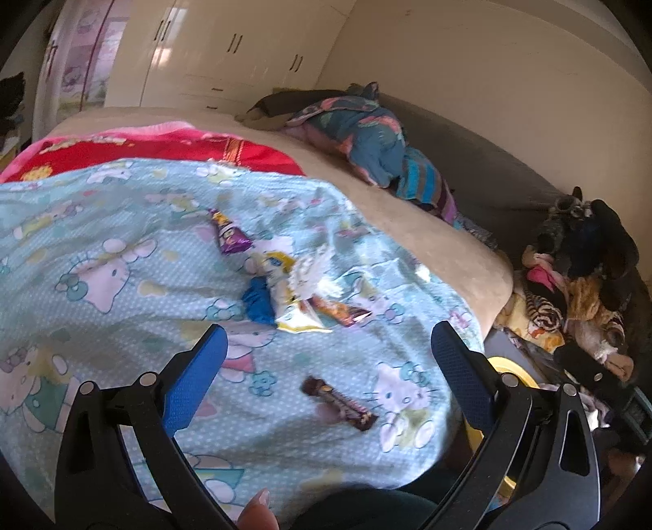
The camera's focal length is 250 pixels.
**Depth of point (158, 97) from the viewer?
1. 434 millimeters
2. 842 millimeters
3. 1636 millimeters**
3

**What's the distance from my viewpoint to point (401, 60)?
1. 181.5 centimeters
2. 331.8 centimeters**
1

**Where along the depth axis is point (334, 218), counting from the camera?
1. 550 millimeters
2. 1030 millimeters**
1

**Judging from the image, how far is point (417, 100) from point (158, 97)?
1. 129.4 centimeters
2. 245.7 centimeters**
2

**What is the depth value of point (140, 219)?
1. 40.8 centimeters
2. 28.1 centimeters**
2

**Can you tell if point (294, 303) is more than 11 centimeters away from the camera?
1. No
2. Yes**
2

